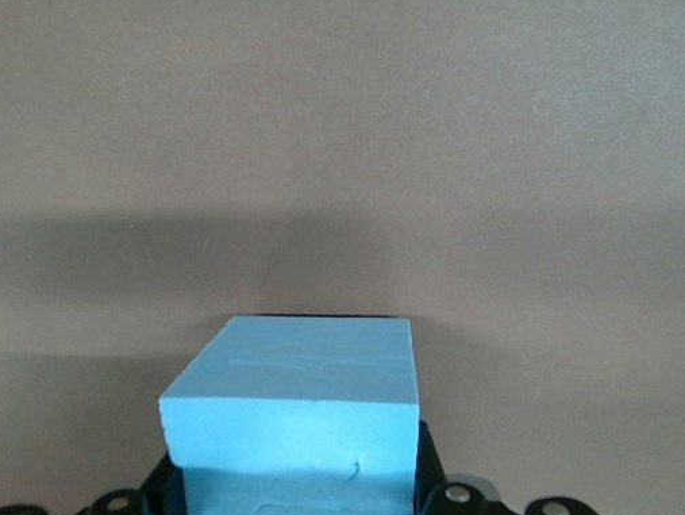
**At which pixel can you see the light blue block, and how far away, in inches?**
column 297, row 449, 4.8 inches

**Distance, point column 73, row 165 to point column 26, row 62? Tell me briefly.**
The distance is about 1.5 inches.

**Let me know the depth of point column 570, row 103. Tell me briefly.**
About 6.6 inches.

